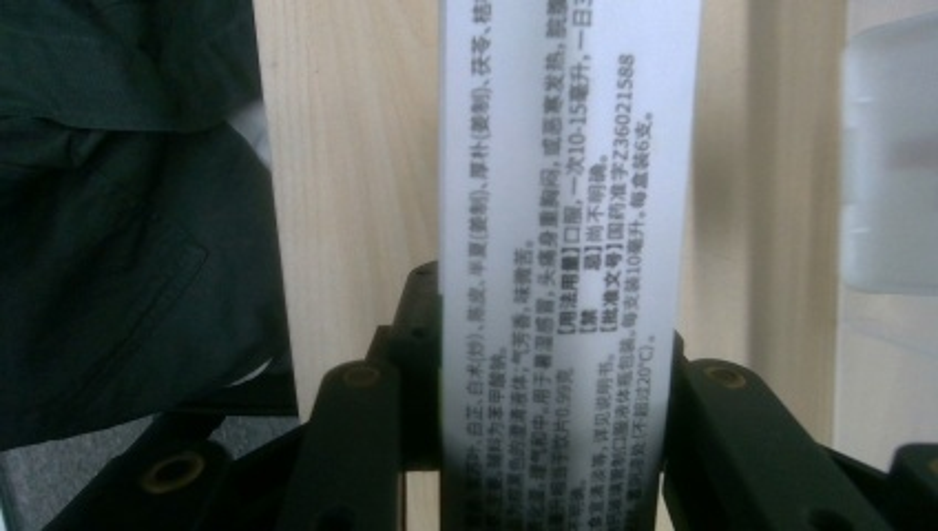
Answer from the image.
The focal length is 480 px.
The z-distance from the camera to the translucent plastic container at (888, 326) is 7 in.
